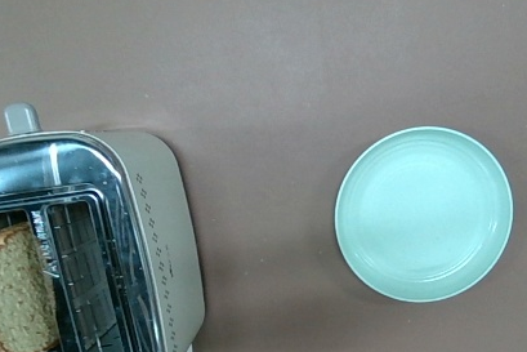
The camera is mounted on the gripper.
In a selfie-style mirrored version of this photo, is the pale green plate near (x=425, y=201) on the left side?
(A) yes
(B) no
Answer: (A)
The toaster would vanish from the frame earliest under a pan in which direction, right or left?
(A) right
(B) left
Answer: (A)
